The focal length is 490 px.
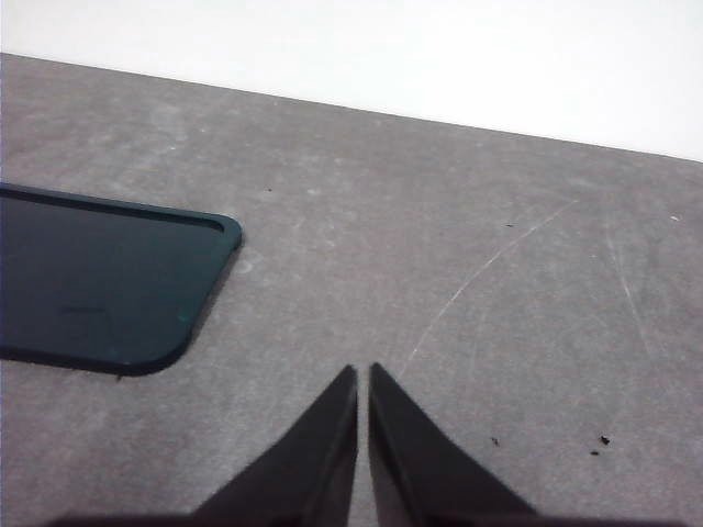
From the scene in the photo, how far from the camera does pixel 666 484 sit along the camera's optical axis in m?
0.245

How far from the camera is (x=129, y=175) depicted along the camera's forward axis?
43.3cm

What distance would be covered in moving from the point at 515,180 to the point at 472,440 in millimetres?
366

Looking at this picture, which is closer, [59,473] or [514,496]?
[514,496]

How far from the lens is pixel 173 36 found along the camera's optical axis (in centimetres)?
64.4

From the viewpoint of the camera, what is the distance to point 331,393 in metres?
0.105

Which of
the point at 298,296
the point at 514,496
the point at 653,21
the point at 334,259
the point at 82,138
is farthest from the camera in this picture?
the point at 653,21

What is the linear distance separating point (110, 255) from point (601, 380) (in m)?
0.324

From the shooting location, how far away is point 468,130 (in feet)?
2.209

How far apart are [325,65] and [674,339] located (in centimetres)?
51.2

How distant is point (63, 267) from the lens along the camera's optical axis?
1.035ft

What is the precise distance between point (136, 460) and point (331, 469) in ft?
0.568

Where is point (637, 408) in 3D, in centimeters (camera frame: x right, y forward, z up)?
(15.9, 28.6, -8.5)

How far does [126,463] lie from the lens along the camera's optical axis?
0.217m

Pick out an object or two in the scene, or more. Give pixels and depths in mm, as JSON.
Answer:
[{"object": "dark flat tray", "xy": [99, 280], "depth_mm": 310}]

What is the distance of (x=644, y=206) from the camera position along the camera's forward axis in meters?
0.535

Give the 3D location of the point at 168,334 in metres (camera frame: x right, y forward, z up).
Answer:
(-0.107, 0.277, -0.040)

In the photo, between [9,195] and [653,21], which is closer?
[9,195]
